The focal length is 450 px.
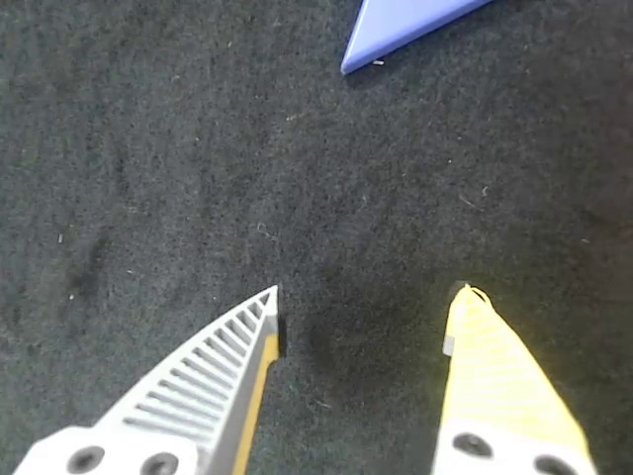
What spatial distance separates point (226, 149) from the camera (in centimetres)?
14.5

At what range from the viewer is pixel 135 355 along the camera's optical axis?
5.75 inches

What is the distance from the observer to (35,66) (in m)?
0.152

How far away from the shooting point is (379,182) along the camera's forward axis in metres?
0.140

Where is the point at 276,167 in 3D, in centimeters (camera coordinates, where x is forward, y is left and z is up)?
(14.3, 1.3, 2.2)

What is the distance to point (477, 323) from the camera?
0.111 meters

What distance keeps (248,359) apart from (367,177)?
0.070 metres

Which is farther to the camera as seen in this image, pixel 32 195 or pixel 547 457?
pixel 32 195

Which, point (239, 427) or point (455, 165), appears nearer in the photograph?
point (239, 427)

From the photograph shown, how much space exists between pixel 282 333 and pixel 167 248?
50 mm

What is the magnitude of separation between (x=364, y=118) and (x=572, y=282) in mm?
80

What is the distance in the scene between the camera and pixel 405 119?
5.49 inches

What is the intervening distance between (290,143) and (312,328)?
59 millimetres

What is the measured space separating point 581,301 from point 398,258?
0.055 metres

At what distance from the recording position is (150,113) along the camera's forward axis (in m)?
0.148

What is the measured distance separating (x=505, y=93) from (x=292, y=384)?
0.111 metres

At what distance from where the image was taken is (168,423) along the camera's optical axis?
0.264 feet

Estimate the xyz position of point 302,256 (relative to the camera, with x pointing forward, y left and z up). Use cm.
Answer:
(14.2, 0.4, -0.6)

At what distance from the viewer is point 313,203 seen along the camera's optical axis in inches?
5.58

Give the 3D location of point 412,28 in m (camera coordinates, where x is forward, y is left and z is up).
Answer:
(0.134, -0.029, 0.063)
